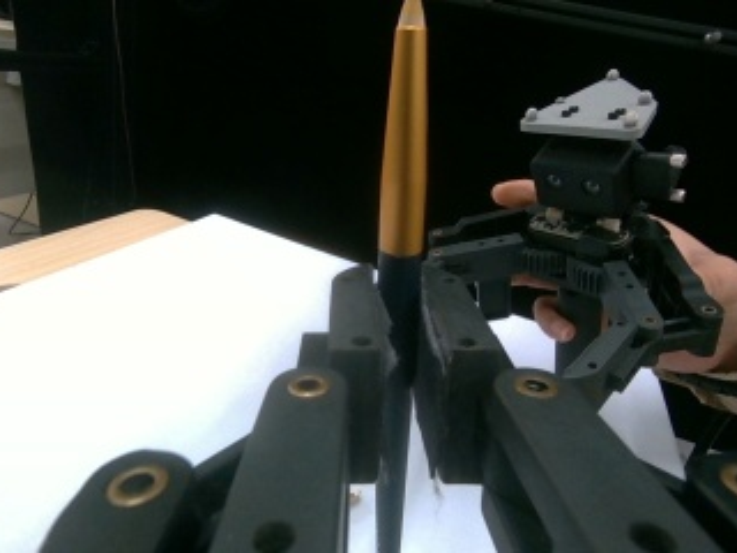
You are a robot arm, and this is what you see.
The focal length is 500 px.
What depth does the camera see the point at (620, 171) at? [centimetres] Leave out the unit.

22.7

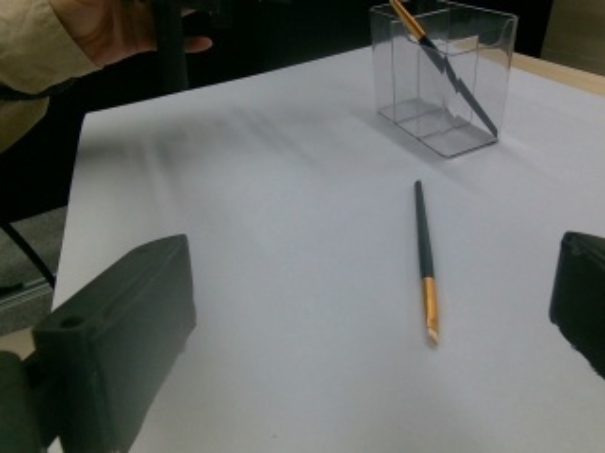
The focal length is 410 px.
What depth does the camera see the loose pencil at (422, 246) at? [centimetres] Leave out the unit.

25.0

